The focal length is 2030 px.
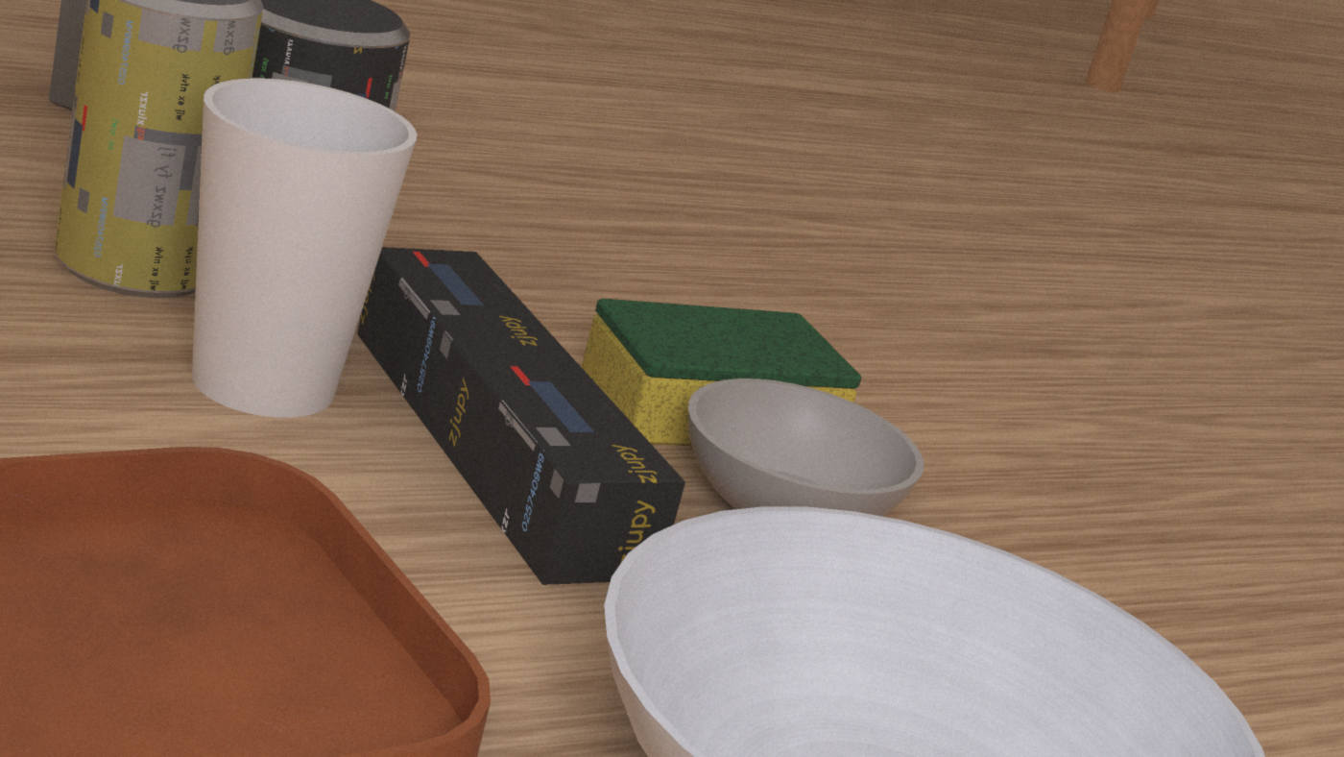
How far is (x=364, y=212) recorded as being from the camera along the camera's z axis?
0.714m

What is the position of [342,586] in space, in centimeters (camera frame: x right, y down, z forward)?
(-10.4, 6.6, 64.2)

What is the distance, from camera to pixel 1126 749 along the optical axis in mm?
620

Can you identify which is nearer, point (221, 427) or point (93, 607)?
point (93, 607)

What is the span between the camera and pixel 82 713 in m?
0.550

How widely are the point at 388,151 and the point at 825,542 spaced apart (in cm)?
20.5

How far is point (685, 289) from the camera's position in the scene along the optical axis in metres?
0.968

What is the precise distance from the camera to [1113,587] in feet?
2.572

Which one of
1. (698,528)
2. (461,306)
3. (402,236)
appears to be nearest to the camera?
(698,528)

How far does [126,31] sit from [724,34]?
0.750 meters

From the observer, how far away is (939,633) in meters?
0.657

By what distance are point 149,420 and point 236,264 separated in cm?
6.3

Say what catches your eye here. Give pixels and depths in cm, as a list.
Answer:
- cup [288,237]: 70.7 cm
- box [516,415]: 70.0 cm

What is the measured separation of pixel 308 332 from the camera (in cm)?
72.9

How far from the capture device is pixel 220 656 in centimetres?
59.0

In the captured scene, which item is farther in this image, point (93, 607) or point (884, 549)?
point (884, 549)

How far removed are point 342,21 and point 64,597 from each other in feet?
1.053

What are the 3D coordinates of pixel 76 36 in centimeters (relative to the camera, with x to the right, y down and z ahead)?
(-28.5, -16.4, 97.2)
